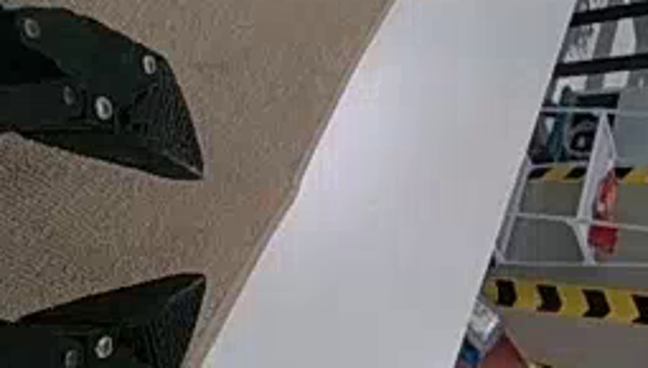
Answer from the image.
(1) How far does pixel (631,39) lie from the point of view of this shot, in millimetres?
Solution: 4523 mm
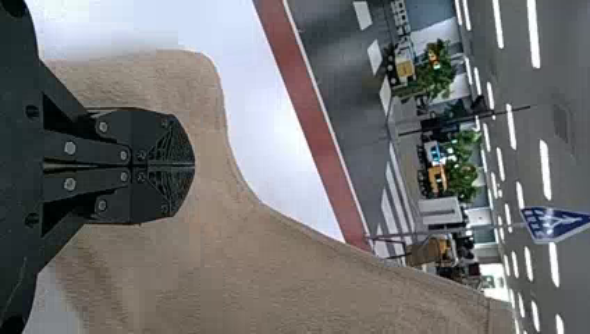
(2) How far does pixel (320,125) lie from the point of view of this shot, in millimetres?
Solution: 2951 mm
